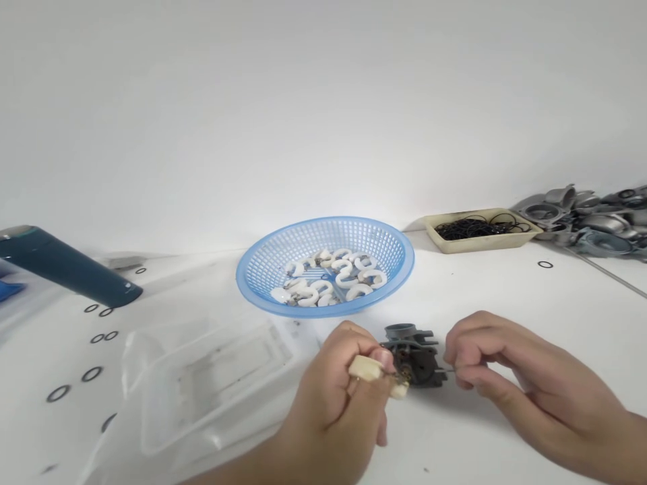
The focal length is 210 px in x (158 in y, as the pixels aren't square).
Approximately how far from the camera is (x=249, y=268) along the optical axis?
0.360m

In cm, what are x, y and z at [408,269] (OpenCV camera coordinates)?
(11.3, 4.8, 28.0)

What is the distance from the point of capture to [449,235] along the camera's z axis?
43.7 centimetres

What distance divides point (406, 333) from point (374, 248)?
0.732 feet

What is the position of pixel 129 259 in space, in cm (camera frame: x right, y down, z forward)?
(-50.3, 5.8, 57.6)

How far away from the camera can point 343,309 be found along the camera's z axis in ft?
0.836

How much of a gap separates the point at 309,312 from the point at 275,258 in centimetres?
20.5

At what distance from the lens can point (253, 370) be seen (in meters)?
0.288

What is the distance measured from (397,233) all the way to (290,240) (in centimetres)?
21.9

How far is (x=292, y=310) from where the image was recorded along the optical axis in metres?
0.259

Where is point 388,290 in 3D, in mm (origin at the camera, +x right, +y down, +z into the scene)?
(80, 78, 259)

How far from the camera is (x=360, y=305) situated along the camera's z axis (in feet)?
0.830

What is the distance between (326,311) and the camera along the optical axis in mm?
257

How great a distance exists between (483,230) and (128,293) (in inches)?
29.48

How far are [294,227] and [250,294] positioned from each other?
210 millimetres

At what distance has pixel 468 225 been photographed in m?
0.427

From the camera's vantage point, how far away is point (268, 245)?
419mm

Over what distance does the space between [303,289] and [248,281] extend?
0.092m
